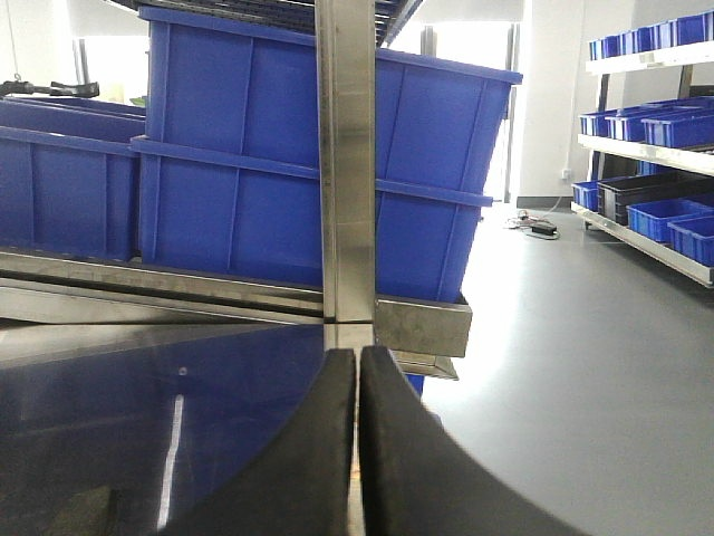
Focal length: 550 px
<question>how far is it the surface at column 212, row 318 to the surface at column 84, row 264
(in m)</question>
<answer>0.181 metres</answer>
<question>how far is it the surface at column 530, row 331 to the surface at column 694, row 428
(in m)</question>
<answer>0.904 metres</answer>
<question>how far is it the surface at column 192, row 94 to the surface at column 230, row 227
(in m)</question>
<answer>0.177 metres</answer>
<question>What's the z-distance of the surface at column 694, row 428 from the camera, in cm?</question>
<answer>215.9 centimetres</answer>
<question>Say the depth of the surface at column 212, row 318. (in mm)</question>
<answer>686 millimetres</answer>
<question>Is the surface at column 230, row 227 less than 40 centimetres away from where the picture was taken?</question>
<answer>Nope</answer>
